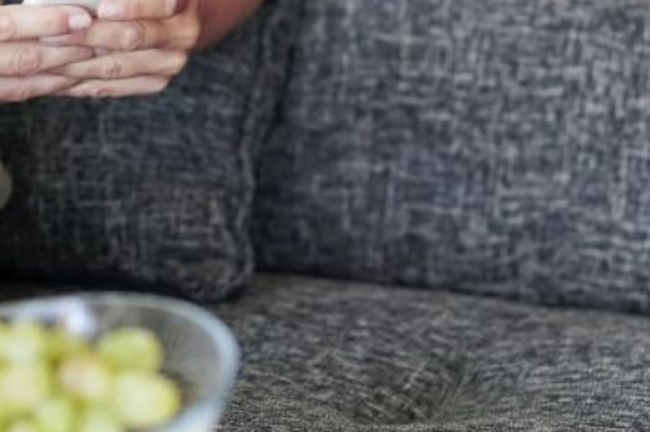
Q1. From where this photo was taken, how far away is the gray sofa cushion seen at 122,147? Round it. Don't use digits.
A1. two hundred ten centimetres

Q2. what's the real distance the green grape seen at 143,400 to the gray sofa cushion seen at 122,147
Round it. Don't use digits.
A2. ninety-eight centimetres

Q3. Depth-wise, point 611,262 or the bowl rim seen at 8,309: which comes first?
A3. the bowl rim seen at 8,309

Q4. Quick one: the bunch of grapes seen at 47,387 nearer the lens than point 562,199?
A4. yes

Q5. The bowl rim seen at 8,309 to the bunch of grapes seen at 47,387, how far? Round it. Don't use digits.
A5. ten centimetres

